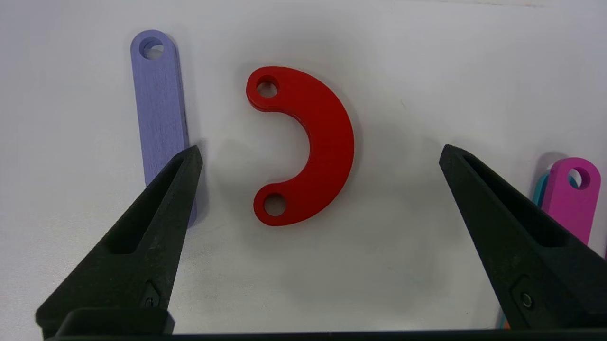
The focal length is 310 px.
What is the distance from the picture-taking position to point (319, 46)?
14.4 cm

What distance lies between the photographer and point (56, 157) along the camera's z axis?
0.134m

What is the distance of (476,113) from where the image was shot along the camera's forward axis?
143mm

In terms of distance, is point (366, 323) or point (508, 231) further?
point (366, 323)

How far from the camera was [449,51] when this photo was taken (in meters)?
0.146

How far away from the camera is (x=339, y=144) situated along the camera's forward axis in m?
0.131

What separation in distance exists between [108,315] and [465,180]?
0.105m

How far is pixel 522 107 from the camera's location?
0.474 feet

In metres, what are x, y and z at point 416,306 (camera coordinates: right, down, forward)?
(0.051, 0.061, 0.133)

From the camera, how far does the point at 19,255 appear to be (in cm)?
12.9

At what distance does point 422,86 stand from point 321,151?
59mm

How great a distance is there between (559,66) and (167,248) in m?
0.189

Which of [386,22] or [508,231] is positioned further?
[386,22]

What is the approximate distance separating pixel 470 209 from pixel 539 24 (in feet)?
0.376

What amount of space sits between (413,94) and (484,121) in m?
0.036

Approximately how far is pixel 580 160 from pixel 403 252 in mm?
86

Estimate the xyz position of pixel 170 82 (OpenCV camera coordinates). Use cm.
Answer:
(-5.5, -3.7, 12.9)

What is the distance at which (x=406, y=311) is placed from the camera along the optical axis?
0.133 m

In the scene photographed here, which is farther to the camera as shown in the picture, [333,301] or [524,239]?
[333,301]

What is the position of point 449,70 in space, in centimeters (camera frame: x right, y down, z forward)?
(7.1, -4.7, 14.5)

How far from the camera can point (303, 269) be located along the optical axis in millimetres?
133
